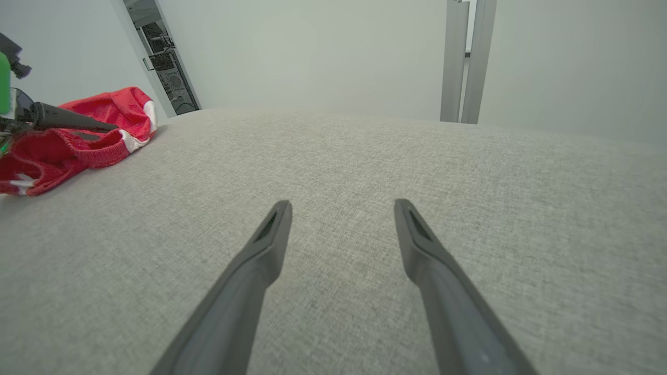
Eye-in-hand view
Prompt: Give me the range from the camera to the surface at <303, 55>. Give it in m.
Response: It's about 0.686 m away.

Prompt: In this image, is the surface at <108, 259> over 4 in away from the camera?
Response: yep

